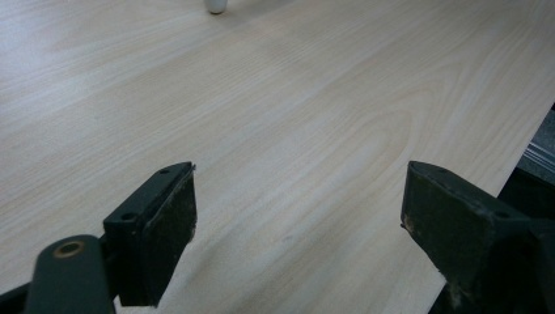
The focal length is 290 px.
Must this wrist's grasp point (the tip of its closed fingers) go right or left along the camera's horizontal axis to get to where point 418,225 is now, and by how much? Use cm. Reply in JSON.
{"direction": "right", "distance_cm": 3.4}

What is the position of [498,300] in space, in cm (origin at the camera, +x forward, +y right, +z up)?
(6.4, 5.0, -3.2)

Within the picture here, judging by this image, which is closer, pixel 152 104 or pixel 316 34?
pixel 152 104

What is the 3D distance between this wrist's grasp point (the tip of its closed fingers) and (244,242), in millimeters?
38

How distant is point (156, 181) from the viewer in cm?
8.0

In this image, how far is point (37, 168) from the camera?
0.13m

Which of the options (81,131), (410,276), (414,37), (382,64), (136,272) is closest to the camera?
(136,272)

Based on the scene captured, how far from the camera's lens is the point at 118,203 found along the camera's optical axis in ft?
0.41

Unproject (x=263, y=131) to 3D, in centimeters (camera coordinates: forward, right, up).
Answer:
(15.6, -0.8, 1.4)

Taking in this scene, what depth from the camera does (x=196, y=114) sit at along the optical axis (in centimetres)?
15.8

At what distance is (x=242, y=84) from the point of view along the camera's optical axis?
0.17 m

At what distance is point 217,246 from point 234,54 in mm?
129

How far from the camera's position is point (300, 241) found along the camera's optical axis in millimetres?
124

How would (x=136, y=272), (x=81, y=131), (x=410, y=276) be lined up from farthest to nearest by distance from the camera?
(x=81, y=131), (x=410, y=276), (x=136, y=272)

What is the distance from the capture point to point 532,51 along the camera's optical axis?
23.0cm

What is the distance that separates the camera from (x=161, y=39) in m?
0.19

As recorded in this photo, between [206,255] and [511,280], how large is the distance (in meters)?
0.10

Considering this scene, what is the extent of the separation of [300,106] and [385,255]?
0.09 metres

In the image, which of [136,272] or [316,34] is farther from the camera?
[316,34]

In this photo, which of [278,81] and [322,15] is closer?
[278,81]

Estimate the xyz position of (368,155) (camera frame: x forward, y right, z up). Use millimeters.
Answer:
(154, 49, 1)

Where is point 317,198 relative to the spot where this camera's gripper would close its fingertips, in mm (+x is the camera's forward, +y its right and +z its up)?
(23, 9, -12)

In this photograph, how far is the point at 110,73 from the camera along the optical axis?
0.17 m

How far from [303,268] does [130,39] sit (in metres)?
0.18

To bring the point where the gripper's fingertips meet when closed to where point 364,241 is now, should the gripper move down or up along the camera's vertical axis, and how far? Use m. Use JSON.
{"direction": "down", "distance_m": 0.030}

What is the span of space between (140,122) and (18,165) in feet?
0.18
